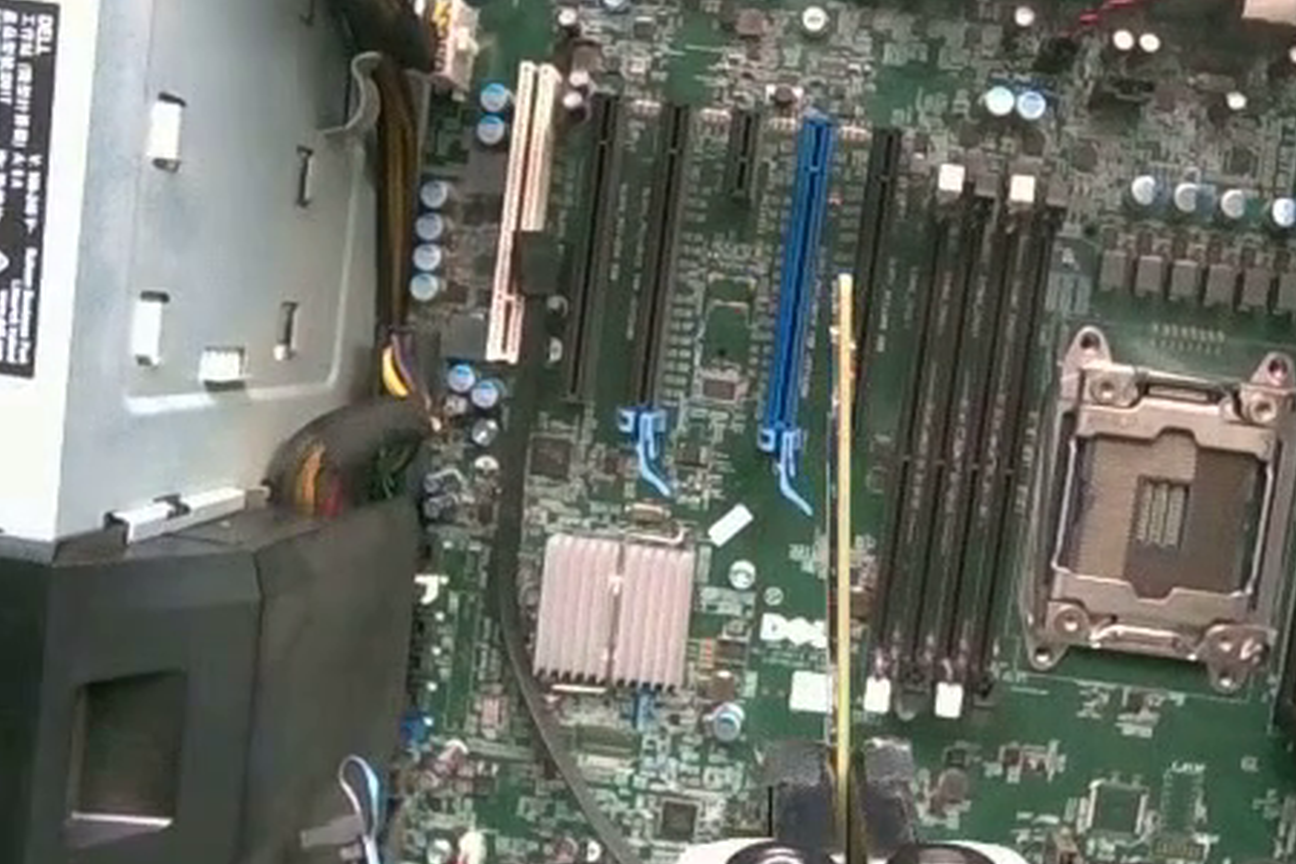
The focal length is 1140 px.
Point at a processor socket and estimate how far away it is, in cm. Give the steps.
Position in the image: (1162, 485)
Edge pixels: (1143, 654), (1179, 377)
Apparent size = √((1179 - 1143)² + (654 - 377)²) = 279 px
Actual size ≈ 8.3 cm
Depth = focal length × actual size / apparent size = 1140 × 8.3 / 279 = 33.9 cm
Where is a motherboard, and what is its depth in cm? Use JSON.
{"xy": [1156, 551], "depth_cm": 33.7}
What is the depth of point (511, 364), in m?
0.336
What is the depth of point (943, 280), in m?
0.335
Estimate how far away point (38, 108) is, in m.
0.194
